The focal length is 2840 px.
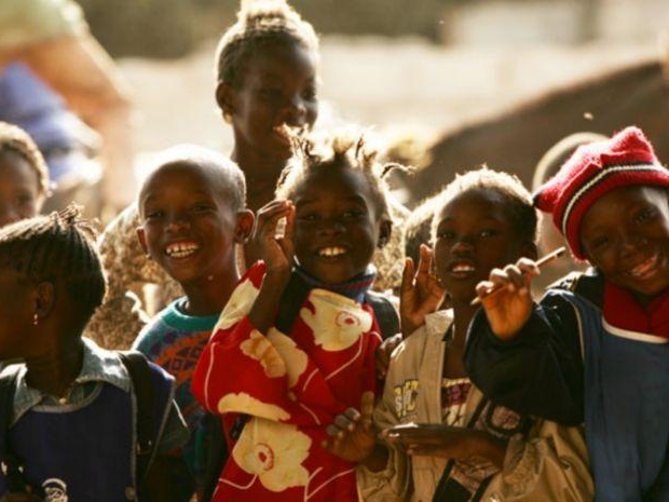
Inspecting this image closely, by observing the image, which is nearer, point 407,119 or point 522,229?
point 522,229

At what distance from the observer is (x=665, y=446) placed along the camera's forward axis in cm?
664

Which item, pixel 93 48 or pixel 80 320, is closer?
pixel 80 320

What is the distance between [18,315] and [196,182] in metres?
0.91

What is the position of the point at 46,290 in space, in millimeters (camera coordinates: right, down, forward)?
(-722, 100, 7137)

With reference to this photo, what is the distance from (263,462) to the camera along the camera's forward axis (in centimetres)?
716

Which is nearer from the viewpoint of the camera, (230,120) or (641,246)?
(641,246)

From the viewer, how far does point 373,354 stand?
736 centimetres

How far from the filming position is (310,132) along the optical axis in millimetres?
8653

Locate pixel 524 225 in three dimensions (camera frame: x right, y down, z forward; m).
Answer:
(0.49, -0.07, 7.25)

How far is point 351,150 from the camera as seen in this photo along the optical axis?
7592 mm

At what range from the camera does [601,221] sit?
680 cm

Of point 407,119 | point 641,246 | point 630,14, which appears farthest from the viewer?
point 630,14

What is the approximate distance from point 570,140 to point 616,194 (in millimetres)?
4149

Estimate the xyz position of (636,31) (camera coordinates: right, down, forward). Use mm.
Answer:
(4267, -3099, 40183)

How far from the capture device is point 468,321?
23.3 ft

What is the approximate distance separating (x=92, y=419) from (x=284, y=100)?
2.25m

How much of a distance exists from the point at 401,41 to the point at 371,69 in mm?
2277

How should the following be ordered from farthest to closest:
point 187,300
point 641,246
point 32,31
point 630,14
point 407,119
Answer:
point 630,14 → point 407,119 → point 32,31 → point 187,300 → point 641,246

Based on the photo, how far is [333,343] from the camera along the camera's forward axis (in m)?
7.25

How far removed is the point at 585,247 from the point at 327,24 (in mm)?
33979

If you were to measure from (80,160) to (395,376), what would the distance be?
9.78 m

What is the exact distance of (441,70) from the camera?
121 ft
